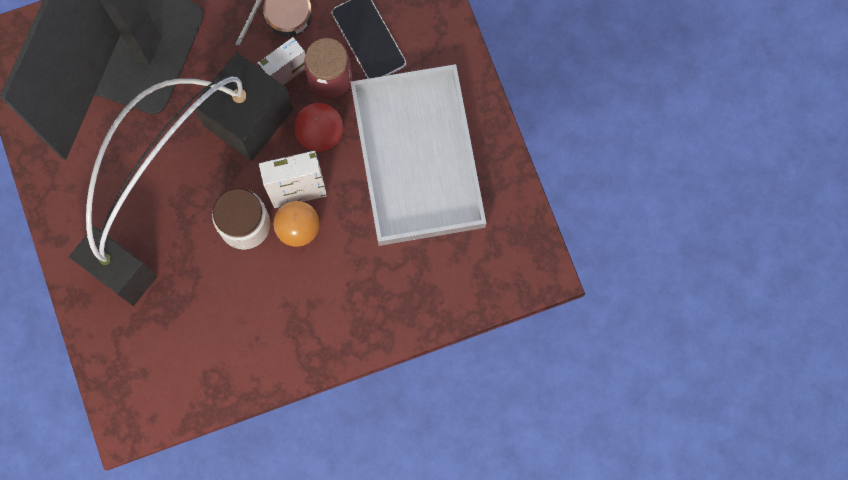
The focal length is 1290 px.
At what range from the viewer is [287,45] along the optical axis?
2.22 meters

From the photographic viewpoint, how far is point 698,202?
2.95m

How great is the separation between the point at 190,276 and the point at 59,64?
446 mm

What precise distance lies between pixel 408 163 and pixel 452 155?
0.258 ft

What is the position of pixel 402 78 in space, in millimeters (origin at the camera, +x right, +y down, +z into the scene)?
(-38, -284, 2268)

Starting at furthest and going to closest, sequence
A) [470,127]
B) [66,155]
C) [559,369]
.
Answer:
[559,369], [470,127], [66,155]

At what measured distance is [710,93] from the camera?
300.8 cm

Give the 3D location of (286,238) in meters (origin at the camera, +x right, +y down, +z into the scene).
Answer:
(-0.232, -0.003, 2.176)

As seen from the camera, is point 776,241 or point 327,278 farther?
point 776,241

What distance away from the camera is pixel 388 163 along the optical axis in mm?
2259

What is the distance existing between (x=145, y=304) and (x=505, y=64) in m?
1.18

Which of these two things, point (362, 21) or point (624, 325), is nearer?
point (362, 21)

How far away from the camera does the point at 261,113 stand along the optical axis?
2.15 meters

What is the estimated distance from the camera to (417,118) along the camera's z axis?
227.7 cm

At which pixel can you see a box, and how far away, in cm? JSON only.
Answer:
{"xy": [284, 62], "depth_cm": 221.4}

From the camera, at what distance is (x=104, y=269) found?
6.867 ft

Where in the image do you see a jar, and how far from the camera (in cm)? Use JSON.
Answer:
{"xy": [241, 218], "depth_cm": 214.0}

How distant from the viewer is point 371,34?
2.30 metres

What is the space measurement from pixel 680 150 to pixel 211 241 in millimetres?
1235
